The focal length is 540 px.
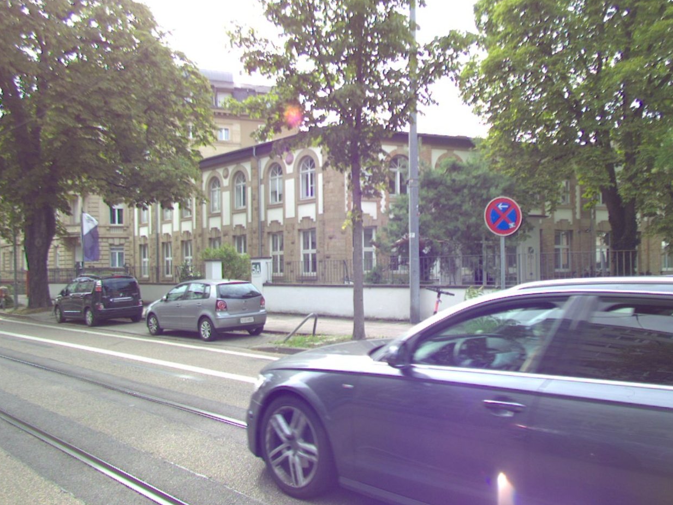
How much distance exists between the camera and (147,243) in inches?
1485

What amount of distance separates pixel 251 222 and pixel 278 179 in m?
2.84

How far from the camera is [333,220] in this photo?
25.3 metres

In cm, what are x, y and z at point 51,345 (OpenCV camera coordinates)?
(-648, 207, 1252)

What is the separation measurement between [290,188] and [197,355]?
17.6 meters

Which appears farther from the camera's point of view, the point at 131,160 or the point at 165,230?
the point at 165,230

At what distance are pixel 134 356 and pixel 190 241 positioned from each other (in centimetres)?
2425

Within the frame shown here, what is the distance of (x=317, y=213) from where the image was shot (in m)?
26.2

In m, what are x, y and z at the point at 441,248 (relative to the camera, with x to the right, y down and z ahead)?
(3.74, -0.15, 19.25)

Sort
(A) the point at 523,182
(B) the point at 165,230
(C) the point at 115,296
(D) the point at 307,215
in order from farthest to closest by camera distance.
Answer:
1. (B) the point at 165,230
2. (D) the point at 307,215
3. (A) the point at 523,182
4. (C) the point at 115,296

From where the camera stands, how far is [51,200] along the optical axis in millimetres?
22796

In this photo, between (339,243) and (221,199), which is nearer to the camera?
(339,243)

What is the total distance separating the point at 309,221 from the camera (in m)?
26.5

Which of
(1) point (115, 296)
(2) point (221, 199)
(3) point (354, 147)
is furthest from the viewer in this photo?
(2) point (221, 199)

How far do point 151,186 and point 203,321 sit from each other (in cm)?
881

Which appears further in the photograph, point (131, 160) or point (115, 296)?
point (131, 160)

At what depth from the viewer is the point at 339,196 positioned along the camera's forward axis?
25463 mm

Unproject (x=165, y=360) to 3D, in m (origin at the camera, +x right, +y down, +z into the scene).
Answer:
(-3.09, 1.90, 9.88)

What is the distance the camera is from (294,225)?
89.7 ft

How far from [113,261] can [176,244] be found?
15858 millimetres

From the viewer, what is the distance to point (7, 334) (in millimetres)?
15847

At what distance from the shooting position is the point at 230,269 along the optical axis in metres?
22.2

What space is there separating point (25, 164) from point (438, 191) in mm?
16778
